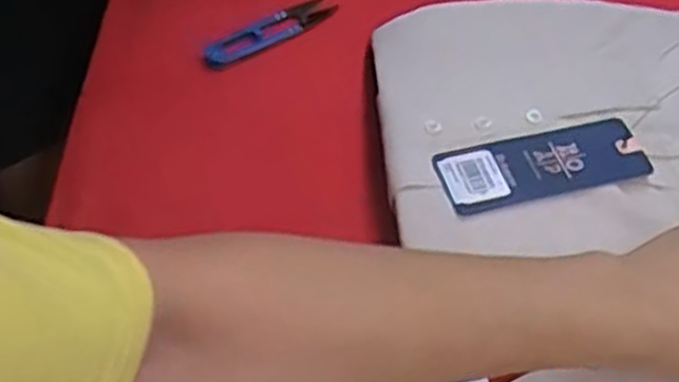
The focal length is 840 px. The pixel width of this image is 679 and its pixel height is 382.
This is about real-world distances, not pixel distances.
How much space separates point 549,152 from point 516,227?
51 mm

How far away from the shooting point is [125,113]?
0.555m

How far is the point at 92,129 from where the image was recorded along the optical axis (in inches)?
21.68

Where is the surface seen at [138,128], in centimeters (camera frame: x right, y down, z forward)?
(-13.2, -4.1, 55.4)

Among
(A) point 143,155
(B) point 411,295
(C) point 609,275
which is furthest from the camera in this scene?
(A) point 143,155

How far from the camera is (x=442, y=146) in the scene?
1.606 ft

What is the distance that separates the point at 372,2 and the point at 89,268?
385mm

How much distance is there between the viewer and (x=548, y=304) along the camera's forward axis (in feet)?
1.132

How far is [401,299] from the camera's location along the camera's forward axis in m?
0.323

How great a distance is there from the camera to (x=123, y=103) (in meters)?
0.555

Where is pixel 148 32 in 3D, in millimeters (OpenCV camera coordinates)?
(-127, -104, 564)

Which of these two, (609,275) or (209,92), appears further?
(209,92)

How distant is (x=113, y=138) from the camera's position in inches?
21.80

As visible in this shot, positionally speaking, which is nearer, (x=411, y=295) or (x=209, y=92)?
(x=411, y=295)

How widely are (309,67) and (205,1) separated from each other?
90 millimetres

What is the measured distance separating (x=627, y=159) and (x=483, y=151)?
0.083 metres

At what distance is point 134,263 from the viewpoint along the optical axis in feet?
0.952

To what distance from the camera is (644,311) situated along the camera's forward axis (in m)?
0.353

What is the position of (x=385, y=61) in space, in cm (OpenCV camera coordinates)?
(3.0, -8.3, 55.2)

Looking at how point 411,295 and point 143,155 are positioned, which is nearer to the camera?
point 411,295

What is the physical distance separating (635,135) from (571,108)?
0.040 metres

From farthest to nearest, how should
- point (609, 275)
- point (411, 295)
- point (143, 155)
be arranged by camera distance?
point (143, 155), point (609, 275), point (411, 295)
